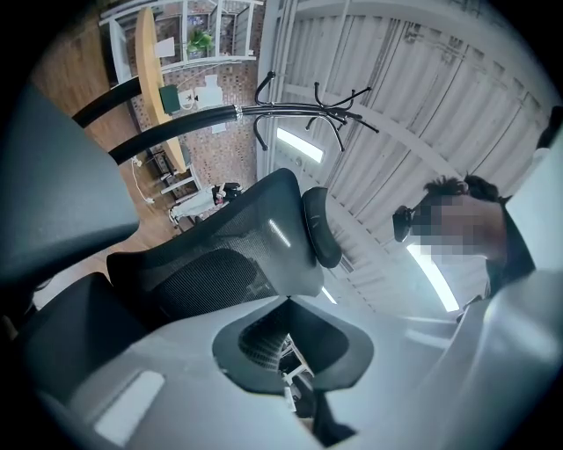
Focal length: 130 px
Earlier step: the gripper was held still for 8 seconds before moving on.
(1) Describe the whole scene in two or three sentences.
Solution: A tilted fisheye view shows an office-like room with dark chairs, one with a mesh back, and a black stand with curved hooks. A person with a blurred face is at the right, under a pale ridged ceiling with bright strip lights. A wooden-topped table, a brick-patterned wall and a green plant are in the background.
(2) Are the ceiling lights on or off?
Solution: The ceiling lights are on.
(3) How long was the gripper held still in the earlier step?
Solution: 8 seconds
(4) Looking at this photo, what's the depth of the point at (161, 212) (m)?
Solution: approximately 1.77 metres
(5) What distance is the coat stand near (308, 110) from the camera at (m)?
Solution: approximately 0.41 metres
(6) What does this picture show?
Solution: It shows a wide-angle, sideways view of a room with office chairs, a hooked stand, a table and a person whose face is blurred out.
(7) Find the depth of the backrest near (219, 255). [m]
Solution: approximately 0.26 metres
